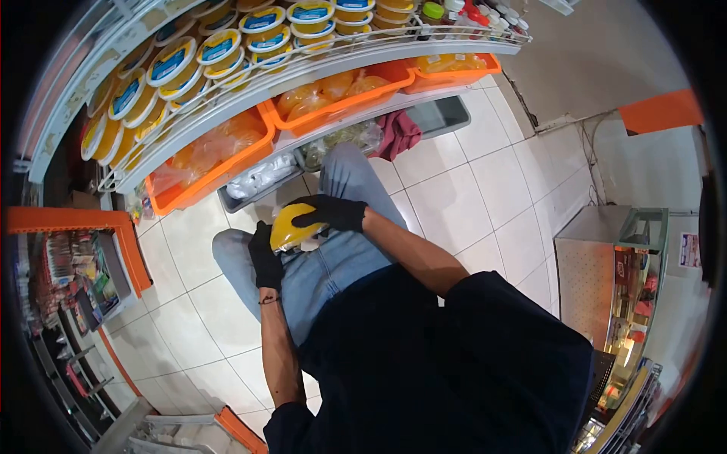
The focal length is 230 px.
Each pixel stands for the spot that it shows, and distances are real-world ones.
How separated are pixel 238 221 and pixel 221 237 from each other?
0.462 m

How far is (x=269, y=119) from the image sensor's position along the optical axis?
0.370 m

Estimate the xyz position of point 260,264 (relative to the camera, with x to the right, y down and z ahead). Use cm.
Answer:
(-21.1, 7.1, 44.0)

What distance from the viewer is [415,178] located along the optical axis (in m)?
1.059

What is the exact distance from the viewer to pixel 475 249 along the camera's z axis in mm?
1109

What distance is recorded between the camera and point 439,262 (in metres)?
0.384

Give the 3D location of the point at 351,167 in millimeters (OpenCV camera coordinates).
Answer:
(-29, -141, 513)

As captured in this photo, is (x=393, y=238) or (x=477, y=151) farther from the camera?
(x=477, y=151)

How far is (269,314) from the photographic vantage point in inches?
15.81

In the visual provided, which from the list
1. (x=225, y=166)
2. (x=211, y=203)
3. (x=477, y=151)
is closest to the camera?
(x=225, y=166)

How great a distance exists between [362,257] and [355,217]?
3.21 inches

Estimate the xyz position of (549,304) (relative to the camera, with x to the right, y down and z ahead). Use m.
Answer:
(1.332, 0.535, 1.212)

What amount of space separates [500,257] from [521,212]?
1.052 ft

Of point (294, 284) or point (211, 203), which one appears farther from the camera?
point (211, 203)

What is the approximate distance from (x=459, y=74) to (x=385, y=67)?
0.660ft

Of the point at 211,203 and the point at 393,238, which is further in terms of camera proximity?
the point at 211,203

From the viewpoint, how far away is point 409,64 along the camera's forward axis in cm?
40.9

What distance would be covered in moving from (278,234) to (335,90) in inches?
12.17

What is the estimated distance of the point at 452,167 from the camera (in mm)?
1090

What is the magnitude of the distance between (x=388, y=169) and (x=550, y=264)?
4.291ft

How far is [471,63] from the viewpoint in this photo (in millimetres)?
473

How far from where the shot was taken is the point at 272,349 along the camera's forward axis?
0.376m

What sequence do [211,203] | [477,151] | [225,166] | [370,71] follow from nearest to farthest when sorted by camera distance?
[225,166], [370,71], [211,203], [477,151]
